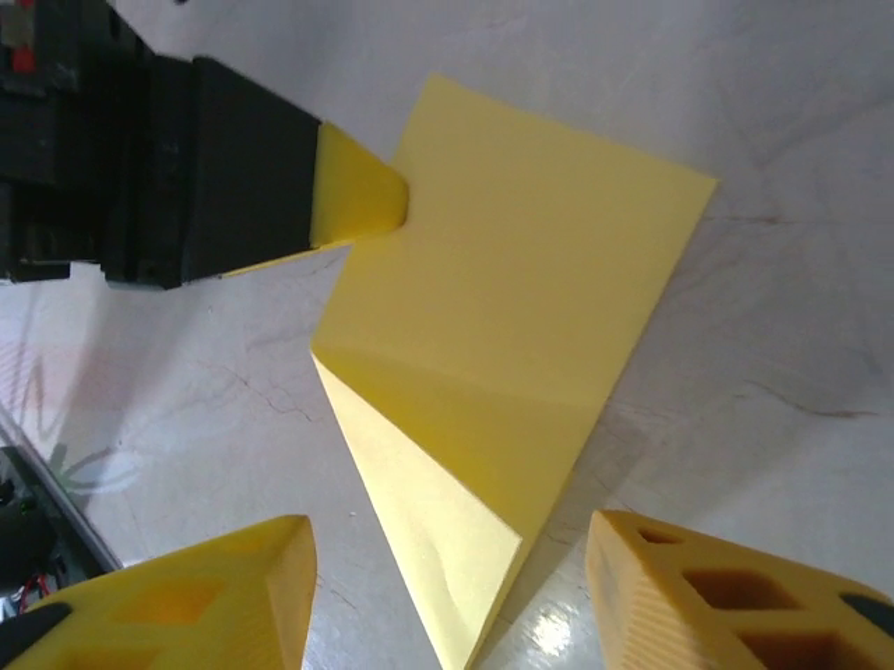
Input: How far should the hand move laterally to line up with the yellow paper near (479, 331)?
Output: right 11 millimetres
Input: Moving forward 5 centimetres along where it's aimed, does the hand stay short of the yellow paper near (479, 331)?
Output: yes
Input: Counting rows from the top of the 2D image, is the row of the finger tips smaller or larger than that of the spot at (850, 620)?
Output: smaller
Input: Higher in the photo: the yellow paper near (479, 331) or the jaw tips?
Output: the yellow paper near (479, 331)
